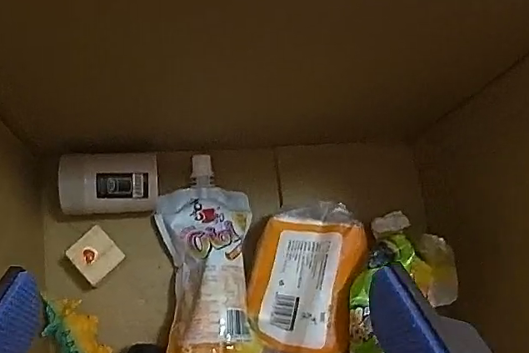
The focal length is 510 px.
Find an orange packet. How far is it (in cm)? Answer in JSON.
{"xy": [306, 282], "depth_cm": 38.9}
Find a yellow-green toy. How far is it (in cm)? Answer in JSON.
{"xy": [79, 339], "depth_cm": 37.4}
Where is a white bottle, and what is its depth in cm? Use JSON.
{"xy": [108, 183], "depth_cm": 38.9}
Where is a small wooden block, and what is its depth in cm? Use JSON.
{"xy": [92, 257], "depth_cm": 39.0}
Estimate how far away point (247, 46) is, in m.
0.259
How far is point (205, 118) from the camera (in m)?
0.360
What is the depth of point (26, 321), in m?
0.105
